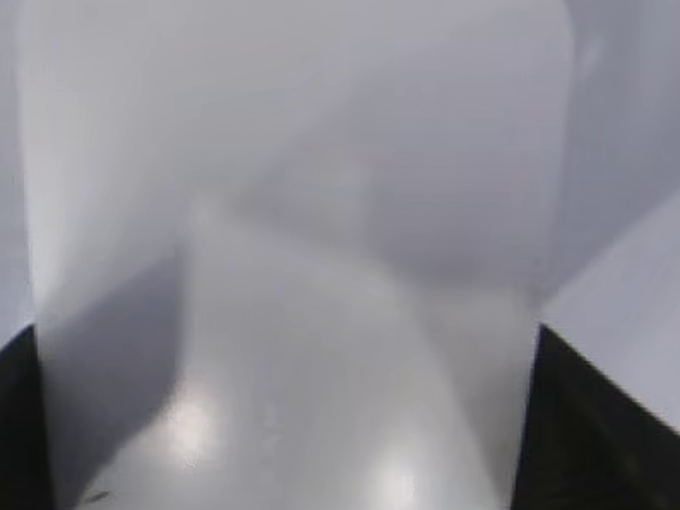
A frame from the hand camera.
### The eraser at pixel [286, 230] — depth (cm)? Return JSON.
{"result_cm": 9.5}

### Is pixel [286, 192] nearer the camera than pixel [655, 168] is? Return JSON.
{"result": true}

### how far the eraser at pixel [286, 230] from pixel [415, 274]
I need it in cm. Return JSON.
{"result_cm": 1.6}

### Can you see whether pixel [21, 264] or pixel [518, 485] is farther from the camera? Return JSON.
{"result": "pixel [21, 264]"}

### Is the separation between pixel [89, 288] and the camera under 20 cm? Return JSON.
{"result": true}

### Report the point-to-point distance between pixel [89, 288] and pixel [518, 485]. I need it in cm. Return JSON.
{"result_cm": 5.9}

